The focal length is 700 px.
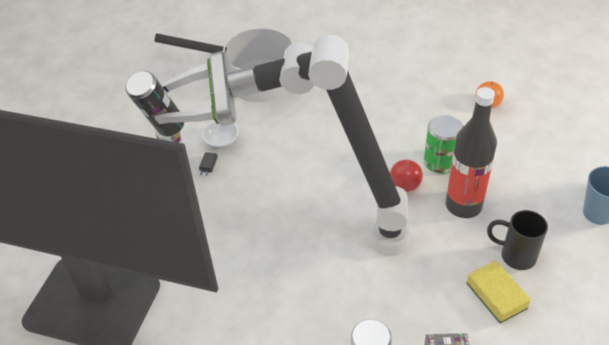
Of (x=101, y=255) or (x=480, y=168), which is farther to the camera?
(x=480, y=168)

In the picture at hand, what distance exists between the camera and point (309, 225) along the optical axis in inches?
56.20

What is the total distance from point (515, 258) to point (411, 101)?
504 millimetres

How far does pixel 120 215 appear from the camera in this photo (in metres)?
1.06

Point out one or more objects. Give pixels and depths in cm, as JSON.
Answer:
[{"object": "can", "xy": [441, 143], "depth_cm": 143.8}, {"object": "charger", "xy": [207, 162], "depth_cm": 153.7}, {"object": "bottle", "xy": [472, 160], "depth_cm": 130.1}, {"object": "sponge", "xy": [498, 291], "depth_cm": 126.7}]

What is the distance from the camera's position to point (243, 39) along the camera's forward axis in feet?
5.71

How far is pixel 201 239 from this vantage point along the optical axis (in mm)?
1046

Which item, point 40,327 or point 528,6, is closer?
point 40,327

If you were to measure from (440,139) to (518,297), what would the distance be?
355mm

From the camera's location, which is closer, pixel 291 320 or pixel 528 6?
pixel 291 320

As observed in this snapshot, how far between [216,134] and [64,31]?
625mm

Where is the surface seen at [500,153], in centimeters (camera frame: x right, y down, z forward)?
(43.1, -4.2, 154.2)

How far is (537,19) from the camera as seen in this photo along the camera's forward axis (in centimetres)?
186.9

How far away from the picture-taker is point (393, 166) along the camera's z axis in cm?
145.6

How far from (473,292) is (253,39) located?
0.84 m

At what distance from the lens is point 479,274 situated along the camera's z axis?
129.3 cm

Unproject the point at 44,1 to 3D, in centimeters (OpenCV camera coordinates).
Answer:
(-74.8, -49.1, 202.2)

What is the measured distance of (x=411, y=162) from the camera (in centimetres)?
145.1
